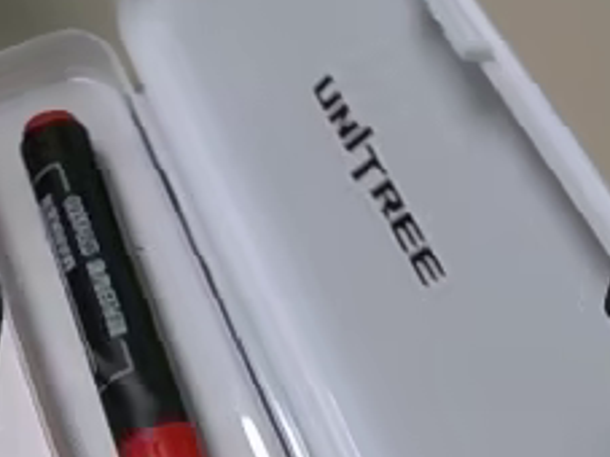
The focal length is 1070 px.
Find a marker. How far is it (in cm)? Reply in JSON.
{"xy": [146, 409], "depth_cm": 22.9}
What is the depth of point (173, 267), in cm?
25.6
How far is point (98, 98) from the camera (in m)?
0.28
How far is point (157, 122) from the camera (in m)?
0.27
